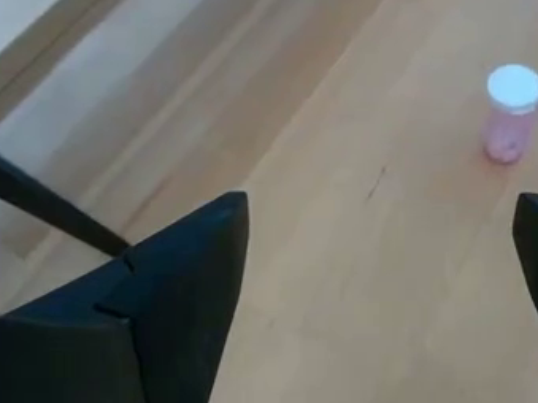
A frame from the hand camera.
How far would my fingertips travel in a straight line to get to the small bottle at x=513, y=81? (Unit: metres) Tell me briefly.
The separation between the fingertips and the small bottle at x=513, y=81 measures 0.173 m.
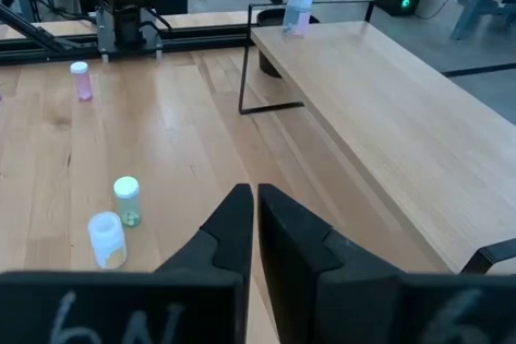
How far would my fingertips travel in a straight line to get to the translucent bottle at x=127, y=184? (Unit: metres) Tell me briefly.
The separation between the fingertips and the translucent bottle at x=127, y=184 measures 0.301 m.
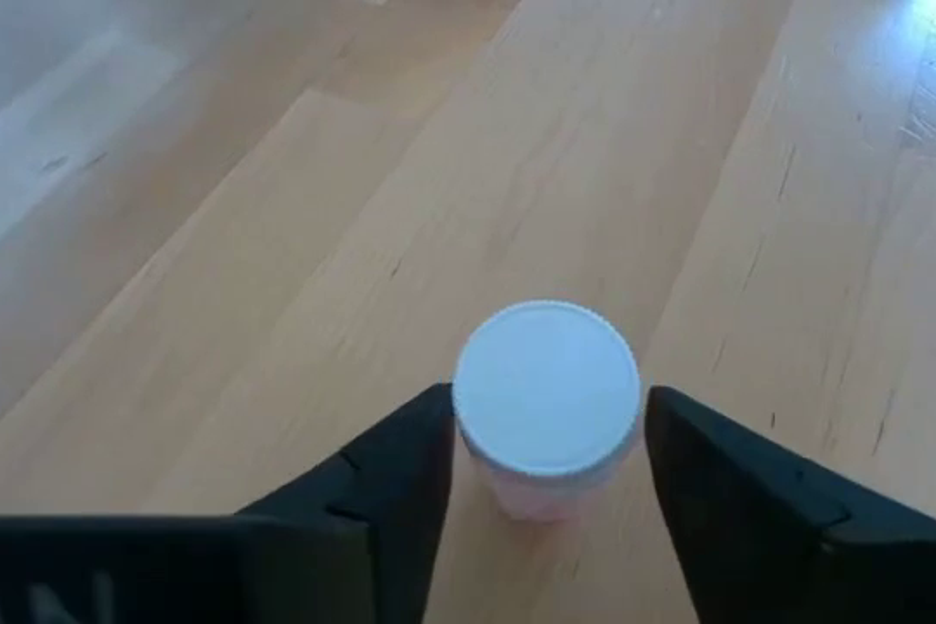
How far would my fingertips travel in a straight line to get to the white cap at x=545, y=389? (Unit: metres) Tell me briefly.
The separation between the fingertips and the white cap at x=545, y=389 measures 0.032 m.
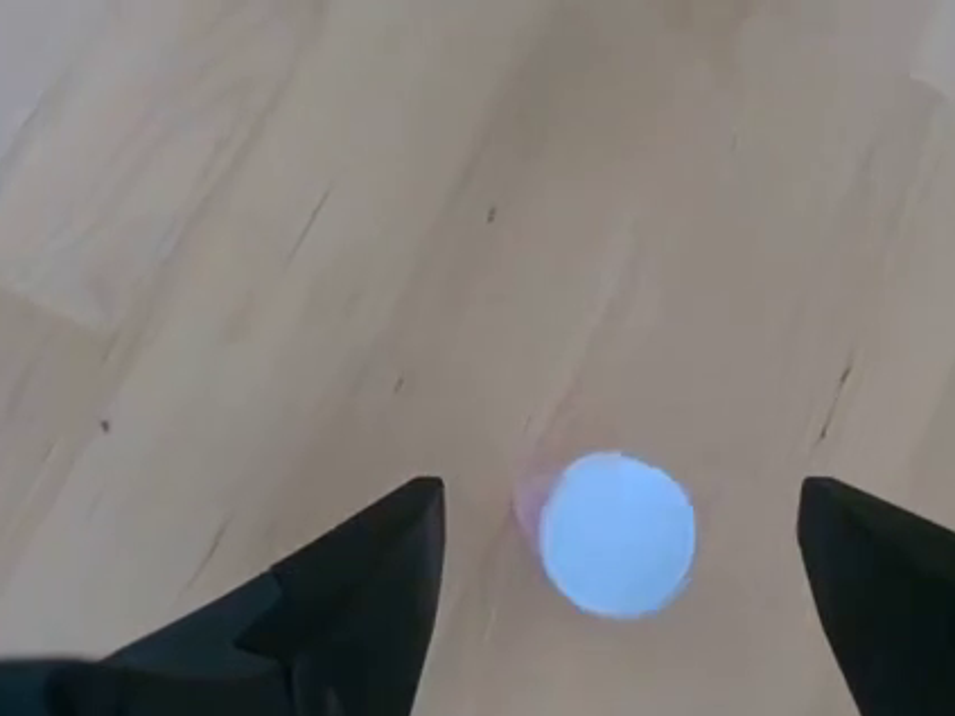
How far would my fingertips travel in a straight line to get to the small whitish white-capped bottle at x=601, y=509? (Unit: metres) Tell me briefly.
The separation between the fingertips and the small whitish white-capped bottle at x=601, y=509 measures 0.013 m.
